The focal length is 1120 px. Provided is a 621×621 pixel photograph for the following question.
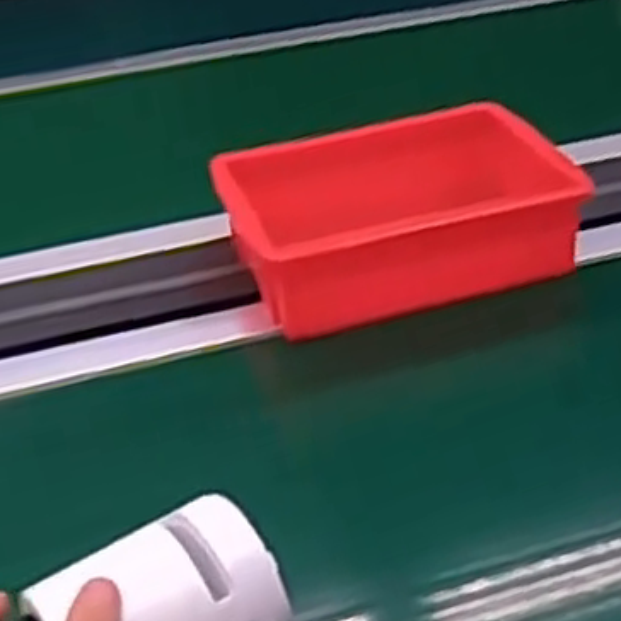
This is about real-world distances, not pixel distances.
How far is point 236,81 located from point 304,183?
2.909 ft

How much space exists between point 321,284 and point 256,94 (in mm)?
1008

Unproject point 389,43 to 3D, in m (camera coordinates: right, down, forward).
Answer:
(0.121, -0.406, 1.693)

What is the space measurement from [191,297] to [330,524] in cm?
33.2

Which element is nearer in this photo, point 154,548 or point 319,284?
point 154,548

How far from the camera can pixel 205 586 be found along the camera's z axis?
483mm

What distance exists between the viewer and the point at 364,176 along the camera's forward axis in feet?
2.790

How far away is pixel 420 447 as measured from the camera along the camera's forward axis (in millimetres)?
1086

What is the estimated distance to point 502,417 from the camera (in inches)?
42.57

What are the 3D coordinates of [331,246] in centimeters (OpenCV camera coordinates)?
(1.4, -4.3, 74.3)

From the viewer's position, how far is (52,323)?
902 millimetres

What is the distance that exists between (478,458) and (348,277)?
0.397m

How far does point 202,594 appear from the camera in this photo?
481 millimetres

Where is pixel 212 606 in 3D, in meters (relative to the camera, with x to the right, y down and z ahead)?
(-0.041, 0.126, 0.484)

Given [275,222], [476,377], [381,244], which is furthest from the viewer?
[476,377]

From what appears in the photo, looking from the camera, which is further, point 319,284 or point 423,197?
point 423,197

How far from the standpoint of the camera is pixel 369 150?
844mm

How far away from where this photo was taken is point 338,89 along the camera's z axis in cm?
171.1

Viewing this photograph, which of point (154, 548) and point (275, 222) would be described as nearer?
point (154, 548)

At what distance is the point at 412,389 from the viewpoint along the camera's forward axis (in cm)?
105.8

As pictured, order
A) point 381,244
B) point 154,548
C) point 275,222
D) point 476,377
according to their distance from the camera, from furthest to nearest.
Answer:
point 476,377 > point 275,222 > point 381,244 > point 154,548

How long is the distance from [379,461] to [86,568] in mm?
620

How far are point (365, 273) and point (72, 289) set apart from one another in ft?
0.886
